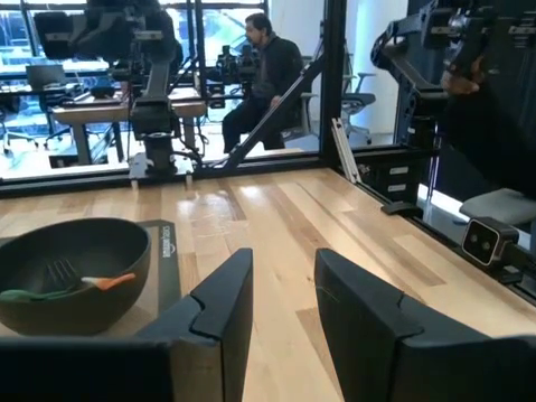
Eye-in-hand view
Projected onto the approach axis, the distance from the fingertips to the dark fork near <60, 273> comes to 23.8 cm.
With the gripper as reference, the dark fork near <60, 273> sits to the left.
